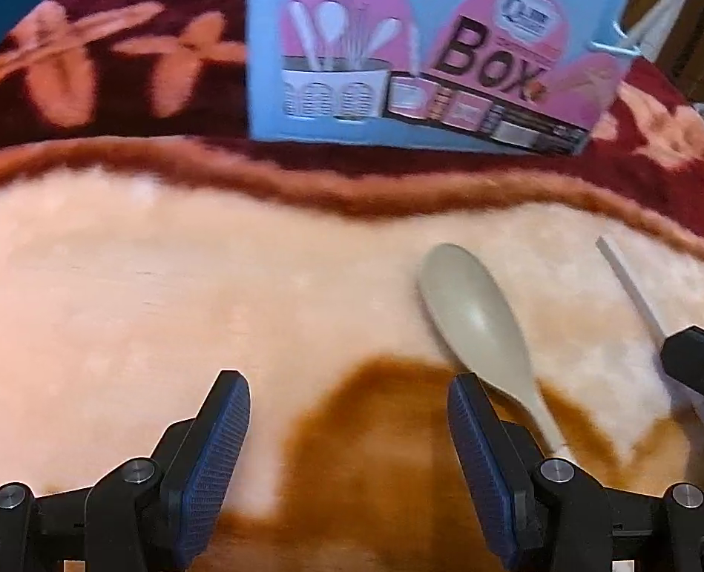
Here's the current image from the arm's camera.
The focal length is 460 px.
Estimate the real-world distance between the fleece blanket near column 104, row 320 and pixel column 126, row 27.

221mm.

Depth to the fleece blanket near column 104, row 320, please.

137mm.

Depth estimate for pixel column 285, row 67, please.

168mm.

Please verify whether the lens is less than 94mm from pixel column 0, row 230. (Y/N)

N.

